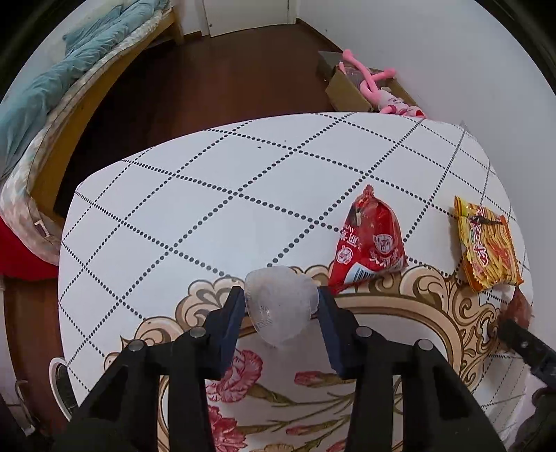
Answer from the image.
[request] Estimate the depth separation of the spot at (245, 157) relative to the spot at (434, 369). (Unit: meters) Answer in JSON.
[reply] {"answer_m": 0.116}
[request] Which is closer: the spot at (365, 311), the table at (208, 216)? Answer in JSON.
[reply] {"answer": "spot at (365, 311)"}
